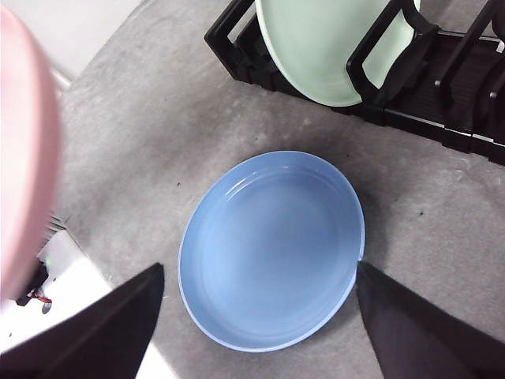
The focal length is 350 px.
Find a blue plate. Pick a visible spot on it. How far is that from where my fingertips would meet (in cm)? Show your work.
Where the fingertips would meet: at (261, 274), depth ≈ 12.3 cm
Blue plate: at (272, 249), depth ≈ 35.7 cm
Ahead = object depth - fingertip depth = 35.7 - 12.3 = 23.4 cm
Right of the fingertips ≈ 1.3 cm
Down from the fingertips ≈ 3.1 cm
Straight-line distance = √(ahead² + right² + down²) = √(23.4² + 1.3² + 3.1²) = 23.6 cm
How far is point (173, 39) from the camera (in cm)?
66.3
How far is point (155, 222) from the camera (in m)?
0.462
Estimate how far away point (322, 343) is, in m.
0.300
